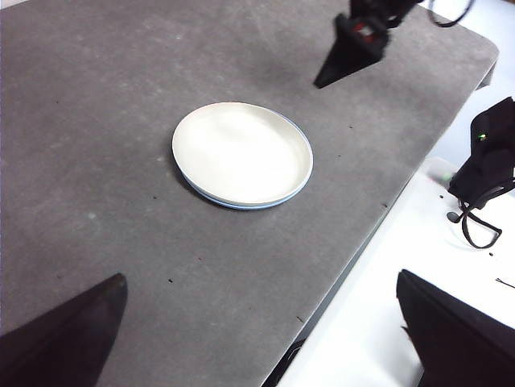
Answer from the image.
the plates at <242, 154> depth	54.8 cm
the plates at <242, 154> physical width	20.0 cm
